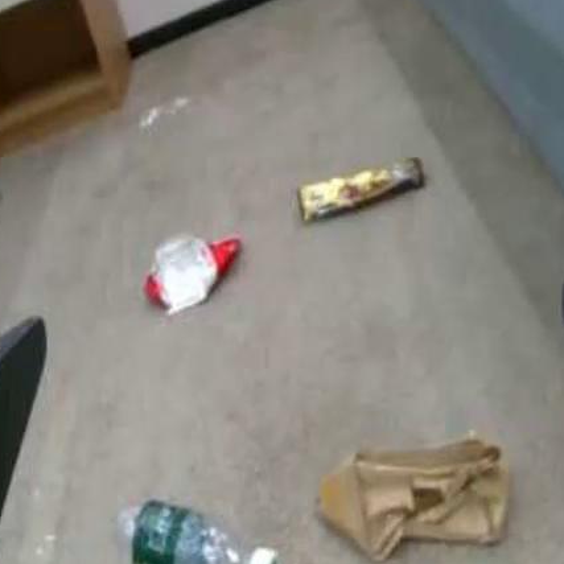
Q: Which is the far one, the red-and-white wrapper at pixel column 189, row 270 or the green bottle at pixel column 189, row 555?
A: The red-and-white wrapper is further away.
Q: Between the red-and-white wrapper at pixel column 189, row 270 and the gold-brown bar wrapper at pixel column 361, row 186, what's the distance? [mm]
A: I get 292 millimetres.
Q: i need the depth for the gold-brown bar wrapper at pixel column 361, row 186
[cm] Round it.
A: Maybe 105 centimetres.
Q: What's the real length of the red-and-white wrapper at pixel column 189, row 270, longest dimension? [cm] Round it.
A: I'd guess 12 centimetres.
